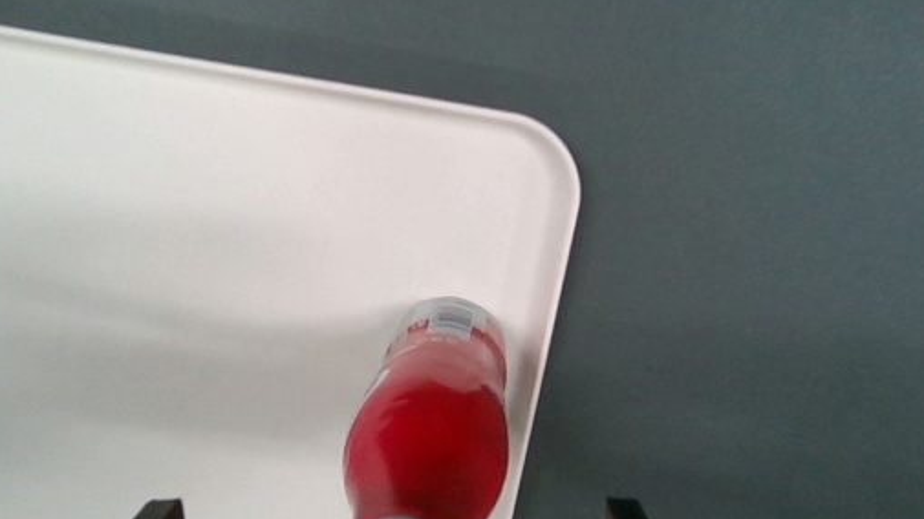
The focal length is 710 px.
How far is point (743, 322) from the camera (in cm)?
33.0
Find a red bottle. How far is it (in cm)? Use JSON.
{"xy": [429, 435], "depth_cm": 21.2}
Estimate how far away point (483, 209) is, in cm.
32.4
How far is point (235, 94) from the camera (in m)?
0.321
